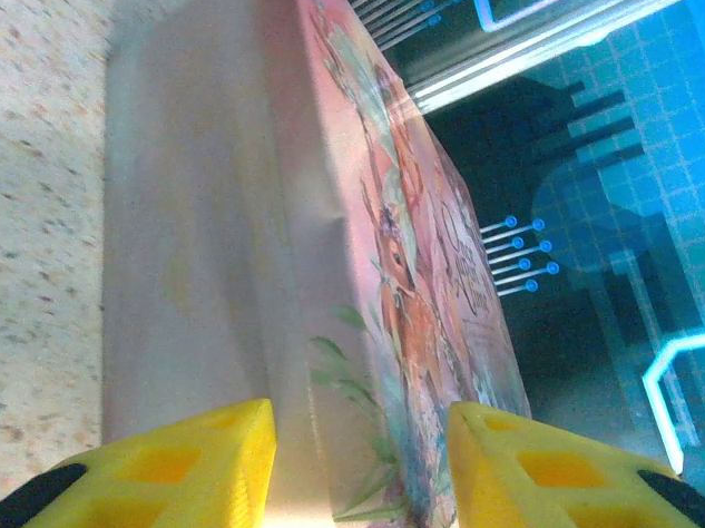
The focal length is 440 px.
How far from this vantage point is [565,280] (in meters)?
0.687

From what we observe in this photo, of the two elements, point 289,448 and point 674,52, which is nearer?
point 289,448

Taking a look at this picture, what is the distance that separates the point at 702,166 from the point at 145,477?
781 millimetres

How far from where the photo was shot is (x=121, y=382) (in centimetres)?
12.8

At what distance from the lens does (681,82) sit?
62.0 cm

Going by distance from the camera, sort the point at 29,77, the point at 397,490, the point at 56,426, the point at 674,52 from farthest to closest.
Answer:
the point at 674,52 > the point at 29,77 > the point at 56,426 > the point at 397,490

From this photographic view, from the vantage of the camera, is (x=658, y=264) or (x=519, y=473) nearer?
(x=519, y=473)

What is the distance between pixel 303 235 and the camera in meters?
0.107

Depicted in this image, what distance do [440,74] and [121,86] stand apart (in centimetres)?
66.2

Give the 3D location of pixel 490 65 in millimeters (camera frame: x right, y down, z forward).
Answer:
(227, -327, 707)

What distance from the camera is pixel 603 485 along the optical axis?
0.197 ft

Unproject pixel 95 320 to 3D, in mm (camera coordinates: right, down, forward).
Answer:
(-77, 17, 129)

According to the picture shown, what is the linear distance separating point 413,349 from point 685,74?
743 mm

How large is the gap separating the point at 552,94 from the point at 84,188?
73.0cm

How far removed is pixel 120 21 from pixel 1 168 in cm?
9.2

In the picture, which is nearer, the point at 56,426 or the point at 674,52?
the point at 56,426

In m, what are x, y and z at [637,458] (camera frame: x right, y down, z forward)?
(0.044, 0.030, 0.066)

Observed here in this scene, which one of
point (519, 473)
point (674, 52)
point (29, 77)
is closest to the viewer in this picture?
point (519, 473)

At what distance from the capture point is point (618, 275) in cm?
65.6

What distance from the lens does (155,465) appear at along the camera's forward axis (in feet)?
0.230

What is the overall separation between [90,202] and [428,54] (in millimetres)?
637

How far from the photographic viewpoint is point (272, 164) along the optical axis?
4.61 inches

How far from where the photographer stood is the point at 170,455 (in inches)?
2.82
